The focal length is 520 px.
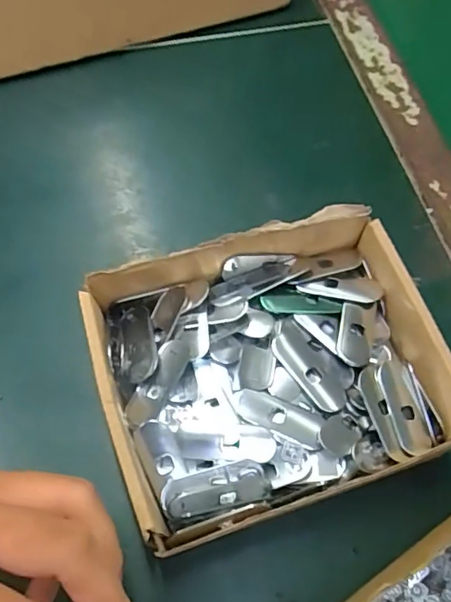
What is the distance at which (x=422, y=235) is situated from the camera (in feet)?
1.18

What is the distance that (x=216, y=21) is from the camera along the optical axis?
1.483ft

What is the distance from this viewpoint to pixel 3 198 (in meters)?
0.36

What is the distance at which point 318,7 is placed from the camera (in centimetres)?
46.9

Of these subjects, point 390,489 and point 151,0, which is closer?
point 390,489

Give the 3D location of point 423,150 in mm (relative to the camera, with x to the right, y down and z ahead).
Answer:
(145, -106, 396)

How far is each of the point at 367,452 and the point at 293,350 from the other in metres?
0.07

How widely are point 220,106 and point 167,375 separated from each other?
23.5 centimetres

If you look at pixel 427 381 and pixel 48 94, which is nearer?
pixel 427 381

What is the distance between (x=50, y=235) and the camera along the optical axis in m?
0.35

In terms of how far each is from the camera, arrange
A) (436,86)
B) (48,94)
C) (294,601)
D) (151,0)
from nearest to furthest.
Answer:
(294,601) → (48,94) → (151,0) → (436,86)

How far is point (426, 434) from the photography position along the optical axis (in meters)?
0.26

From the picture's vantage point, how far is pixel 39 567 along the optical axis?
0.16 m

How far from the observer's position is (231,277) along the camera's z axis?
300 millimetres

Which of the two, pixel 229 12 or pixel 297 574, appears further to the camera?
pixel 229 12

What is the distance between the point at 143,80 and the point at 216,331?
0.24m

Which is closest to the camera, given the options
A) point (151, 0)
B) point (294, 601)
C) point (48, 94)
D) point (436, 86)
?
point (294, 601)

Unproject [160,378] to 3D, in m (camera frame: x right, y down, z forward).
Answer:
(-0.033, 0.041, 0.263)

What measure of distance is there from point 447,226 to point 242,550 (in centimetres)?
25.1

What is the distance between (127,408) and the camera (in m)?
0.26

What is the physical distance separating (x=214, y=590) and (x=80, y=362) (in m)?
0.15

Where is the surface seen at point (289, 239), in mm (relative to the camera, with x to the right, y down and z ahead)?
(36, -32, 295)

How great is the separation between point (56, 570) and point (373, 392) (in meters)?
0.17
